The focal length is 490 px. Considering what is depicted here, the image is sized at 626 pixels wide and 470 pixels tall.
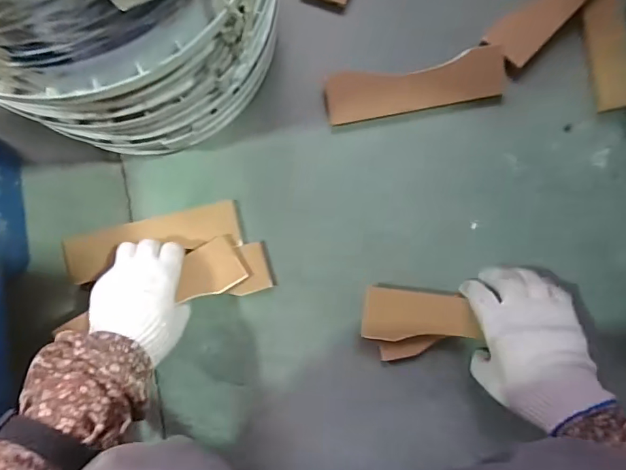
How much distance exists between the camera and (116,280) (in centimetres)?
45.6

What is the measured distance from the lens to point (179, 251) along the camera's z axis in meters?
0.494

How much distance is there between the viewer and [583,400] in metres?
0.439

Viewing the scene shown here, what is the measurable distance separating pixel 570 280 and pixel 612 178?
12.0 cm

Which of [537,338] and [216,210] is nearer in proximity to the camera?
[537,338]

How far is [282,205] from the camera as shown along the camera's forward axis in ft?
1.805

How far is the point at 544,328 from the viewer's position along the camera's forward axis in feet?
1.563

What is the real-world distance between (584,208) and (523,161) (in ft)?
0.270

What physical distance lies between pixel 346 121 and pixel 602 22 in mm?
289

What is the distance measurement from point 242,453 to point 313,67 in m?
0.435

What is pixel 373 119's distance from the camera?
1.804ft

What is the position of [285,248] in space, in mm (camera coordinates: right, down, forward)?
(-32, 15, 552)

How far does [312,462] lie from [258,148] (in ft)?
1.152

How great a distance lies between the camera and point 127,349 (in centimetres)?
40.4

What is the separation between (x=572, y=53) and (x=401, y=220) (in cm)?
25.3

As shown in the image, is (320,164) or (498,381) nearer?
(498,381)

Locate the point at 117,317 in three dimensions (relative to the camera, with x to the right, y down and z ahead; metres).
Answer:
(-0.179, 0.076, 0.433)

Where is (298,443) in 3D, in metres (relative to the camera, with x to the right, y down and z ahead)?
(-0.017, 0.230, 0.539)

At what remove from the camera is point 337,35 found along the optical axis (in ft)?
1.801

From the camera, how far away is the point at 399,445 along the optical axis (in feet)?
1.789
